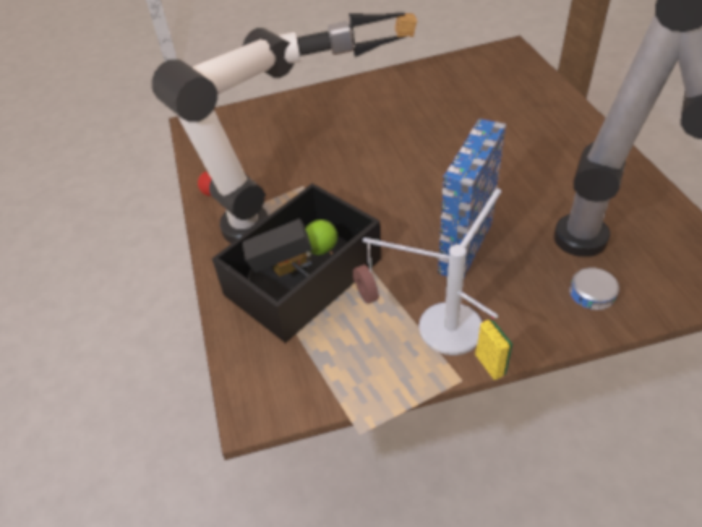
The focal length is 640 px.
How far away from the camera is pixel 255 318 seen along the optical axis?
4.366ft

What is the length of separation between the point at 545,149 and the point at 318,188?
615 mm

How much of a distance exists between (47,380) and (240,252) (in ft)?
4.426

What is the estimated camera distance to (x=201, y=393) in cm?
220.0

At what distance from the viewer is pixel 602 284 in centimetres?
130.9

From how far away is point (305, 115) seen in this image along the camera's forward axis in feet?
6.003

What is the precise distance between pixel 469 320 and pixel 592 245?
0.318 meters

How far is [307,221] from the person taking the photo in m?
1.483

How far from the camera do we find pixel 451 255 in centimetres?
112.5

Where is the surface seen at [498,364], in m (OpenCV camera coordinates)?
(0.244, 0.167, 1.095)

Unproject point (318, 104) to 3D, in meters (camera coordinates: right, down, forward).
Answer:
(-0.096, -0.465, 1.864)

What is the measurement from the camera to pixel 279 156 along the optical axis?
1.710 meters

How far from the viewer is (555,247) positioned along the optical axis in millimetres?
1431

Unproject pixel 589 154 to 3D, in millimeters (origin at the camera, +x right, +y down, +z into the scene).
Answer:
(454, -209, 1274)

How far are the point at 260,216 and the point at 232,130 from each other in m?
0.425

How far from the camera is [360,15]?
1.474 m

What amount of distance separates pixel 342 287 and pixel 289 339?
0.163 metres

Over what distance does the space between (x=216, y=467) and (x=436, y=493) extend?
2.249 feet
